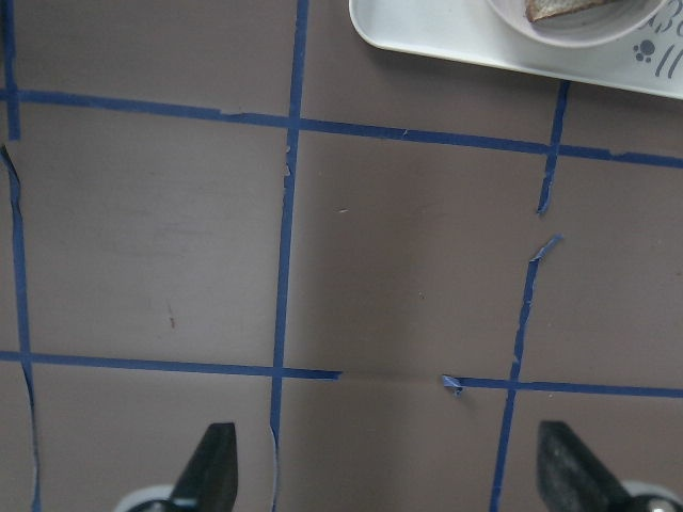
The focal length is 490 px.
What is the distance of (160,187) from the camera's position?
445 millimetres

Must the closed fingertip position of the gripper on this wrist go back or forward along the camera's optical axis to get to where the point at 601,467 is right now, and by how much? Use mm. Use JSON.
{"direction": "back", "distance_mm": 42}

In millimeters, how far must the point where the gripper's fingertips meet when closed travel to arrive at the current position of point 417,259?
320

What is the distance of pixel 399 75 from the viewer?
17.15 inches

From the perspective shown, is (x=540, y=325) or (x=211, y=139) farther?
(x=540, y=325)

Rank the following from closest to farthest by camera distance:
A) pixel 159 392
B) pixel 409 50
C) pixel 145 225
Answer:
pixel 409 50, pixel 145 225, pixel 159 392

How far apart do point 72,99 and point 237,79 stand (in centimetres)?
14.3

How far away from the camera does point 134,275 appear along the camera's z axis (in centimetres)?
46.1

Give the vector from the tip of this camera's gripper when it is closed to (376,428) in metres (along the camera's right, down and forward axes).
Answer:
(0.020, 0.118, 0.349)

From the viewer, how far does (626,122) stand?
455mm

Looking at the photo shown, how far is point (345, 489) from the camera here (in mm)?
523

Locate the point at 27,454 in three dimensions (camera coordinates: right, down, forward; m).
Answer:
(-0.318, 0.198, 0.493)

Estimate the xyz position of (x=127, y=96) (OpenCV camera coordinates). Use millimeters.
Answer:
(-187, -139, 426)

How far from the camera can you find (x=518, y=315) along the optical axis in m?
0.485

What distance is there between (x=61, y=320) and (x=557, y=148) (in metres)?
0.489

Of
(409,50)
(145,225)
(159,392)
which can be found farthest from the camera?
(159,392)

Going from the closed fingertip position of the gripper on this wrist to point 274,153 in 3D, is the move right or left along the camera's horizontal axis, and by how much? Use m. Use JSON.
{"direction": "left", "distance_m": 0.075}

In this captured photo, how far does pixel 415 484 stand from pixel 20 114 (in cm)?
51.9

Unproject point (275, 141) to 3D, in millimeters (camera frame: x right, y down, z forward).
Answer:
(-61, -104, 442)

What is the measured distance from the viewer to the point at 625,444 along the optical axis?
1.738 ft

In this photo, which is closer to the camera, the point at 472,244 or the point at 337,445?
the point at 472,244

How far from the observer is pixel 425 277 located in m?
0.475

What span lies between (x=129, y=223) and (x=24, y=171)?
0.099 metres

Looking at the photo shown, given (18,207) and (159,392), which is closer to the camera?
(18,207)

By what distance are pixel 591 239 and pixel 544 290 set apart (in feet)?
0.214

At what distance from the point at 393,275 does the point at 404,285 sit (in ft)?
0.049

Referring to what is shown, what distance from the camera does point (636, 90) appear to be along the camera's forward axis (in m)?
0.441
